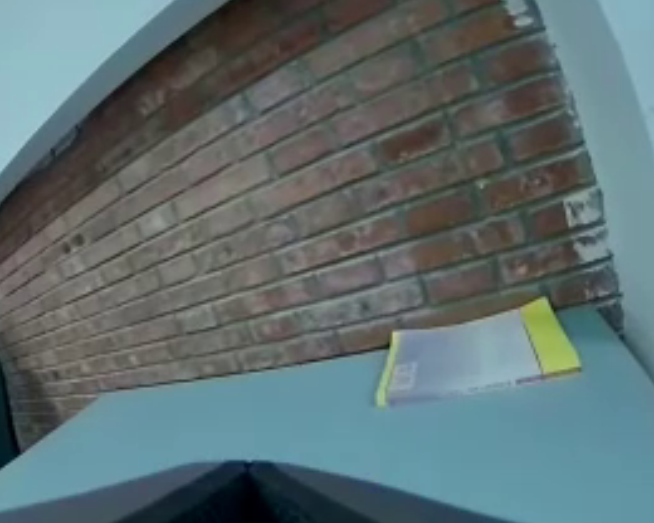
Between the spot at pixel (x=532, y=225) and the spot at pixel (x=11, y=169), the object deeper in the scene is the spot at pixel (x=11, y=169).
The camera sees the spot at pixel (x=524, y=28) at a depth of 49.3 centimetres.
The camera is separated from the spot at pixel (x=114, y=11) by 51.1 centimetres.
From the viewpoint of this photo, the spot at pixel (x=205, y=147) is 68.4 centimetres away.
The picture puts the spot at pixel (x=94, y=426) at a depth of 76.4 centimetres.
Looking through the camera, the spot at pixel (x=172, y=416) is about 69.9 centimetres away.
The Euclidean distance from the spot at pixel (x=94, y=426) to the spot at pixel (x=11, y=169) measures 67.5 centimetres.
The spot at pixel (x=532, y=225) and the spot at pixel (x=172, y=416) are 74.4 centimetres apart.
